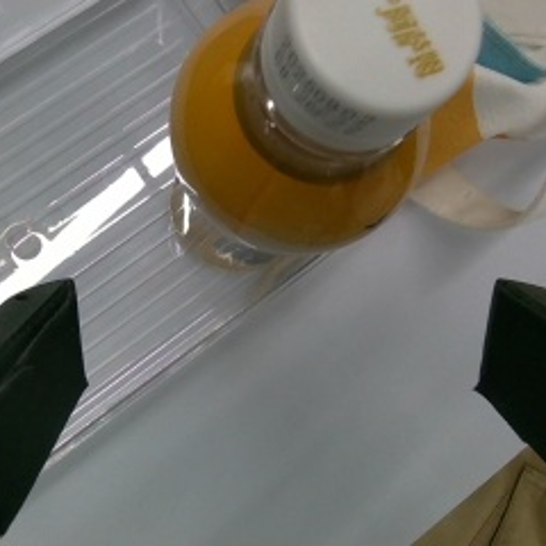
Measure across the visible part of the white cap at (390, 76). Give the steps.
Real span ~ 3.0 cm
Edges: (265, 76), (465, 76)
Apparent span = 465 - 265 = 200 px
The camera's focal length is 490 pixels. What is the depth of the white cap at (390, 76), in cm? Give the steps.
Depth = focal length * real span / apparent span = 490 * 3.0 / 200 = 7.3 cm
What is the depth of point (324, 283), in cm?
24.1
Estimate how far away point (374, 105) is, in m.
0.069
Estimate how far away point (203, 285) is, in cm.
23.3
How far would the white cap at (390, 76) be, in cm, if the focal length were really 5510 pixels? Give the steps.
Depth = focal length * real span / apparent span = 5510 * 3.0 / 200 = 82.7 cm
